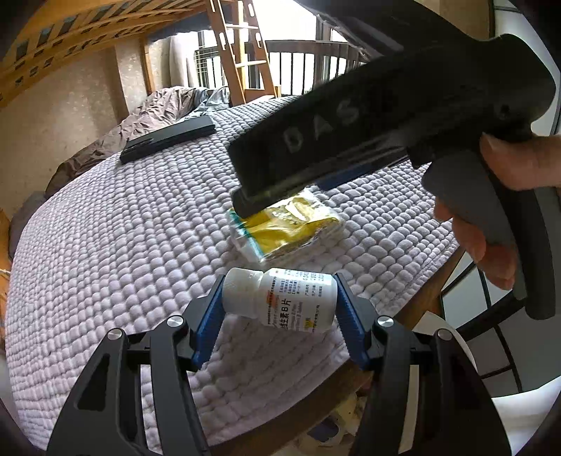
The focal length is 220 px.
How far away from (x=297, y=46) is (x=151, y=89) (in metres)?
1.499

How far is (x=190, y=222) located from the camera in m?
0.138

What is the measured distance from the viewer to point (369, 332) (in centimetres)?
6.7

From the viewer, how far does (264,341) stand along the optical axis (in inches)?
3.47

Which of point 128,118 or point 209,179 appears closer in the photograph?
point 209,179

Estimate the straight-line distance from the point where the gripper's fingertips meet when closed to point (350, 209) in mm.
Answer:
71

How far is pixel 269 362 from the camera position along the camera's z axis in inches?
3.21

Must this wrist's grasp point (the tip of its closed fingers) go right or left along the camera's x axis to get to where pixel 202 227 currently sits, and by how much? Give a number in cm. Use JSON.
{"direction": "left", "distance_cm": 5.0}

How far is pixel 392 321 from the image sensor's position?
0.069 m

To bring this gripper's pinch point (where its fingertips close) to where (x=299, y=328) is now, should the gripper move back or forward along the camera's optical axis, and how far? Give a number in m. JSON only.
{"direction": "back", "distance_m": 0.044}

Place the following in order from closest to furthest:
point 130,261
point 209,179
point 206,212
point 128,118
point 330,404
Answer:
point 330,404
point 130,261
point 206,212
point 209,179
point 128,118

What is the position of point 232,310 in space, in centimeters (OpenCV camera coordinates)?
(-2.2, 3.8, 9.4)

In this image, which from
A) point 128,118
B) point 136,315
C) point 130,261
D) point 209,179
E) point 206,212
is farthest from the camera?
point 128,118

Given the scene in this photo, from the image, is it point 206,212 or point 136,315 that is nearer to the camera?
point 136,315

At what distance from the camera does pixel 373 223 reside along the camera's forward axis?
0.136 meters

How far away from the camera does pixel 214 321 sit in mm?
82

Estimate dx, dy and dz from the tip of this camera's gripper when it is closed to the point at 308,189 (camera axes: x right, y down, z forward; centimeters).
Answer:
(2.2, -6.5, 2.8)

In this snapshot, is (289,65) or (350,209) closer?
(350,209)

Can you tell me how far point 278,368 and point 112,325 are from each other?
95mm

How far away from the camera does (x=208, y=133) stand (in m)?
0.242

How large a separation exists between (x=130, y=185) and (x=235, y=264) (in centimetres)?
15.0

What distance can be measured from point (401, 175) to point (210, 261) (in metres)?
0.181

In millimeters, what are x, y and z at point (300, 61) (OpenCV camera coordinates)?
(197, -1529, 1528)

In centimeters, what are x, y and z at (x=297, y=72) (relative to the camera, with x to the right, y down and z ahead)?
(17.3, -146.3, 163.1)

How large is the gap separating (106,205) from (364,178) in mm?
239

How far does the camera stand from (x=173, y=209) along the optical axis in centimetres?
14.9

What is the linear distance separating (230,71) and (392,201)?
3.758 feet
